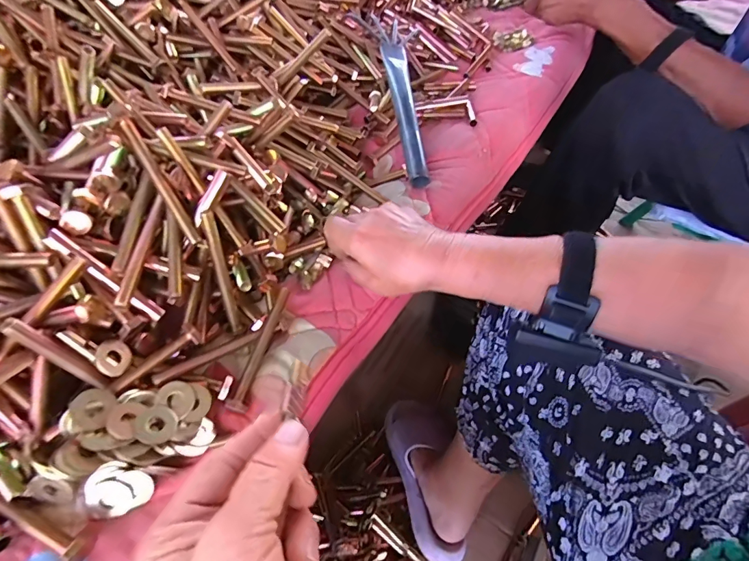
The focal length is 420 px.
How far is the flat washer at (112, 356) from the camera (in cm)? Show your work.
Edge pixels: (94, 358), (132, 358)
Real size ≈ 2.6 cm
Size in the image = 132 - 94 = 38 px
Depth = focal length * real size / size in the image = 420 * 2.6 / 38 = 28.7 cm
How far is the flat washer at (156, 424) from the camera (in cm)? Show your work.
Edge pixels: (134, 424), (177, 424)
Real size ≈ 2.8 cm
Size in the image = 177 - 134 = 43 px
Depth = focal length * real size / size in the image = 420 * 2.8 / 43 = 27.3 cm
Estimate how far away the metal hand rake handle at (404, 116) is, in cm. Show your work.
Edge pixels: (391, 43), (423, 187)
Real size ≈ 18.1 cm
Size in the image = sqrt((423 - 391)^2 + (187 - 43)^2) = 148 px
Depth = focal length * real size / size in the image = 420 * 18.1 / 148 = 51.4 cm
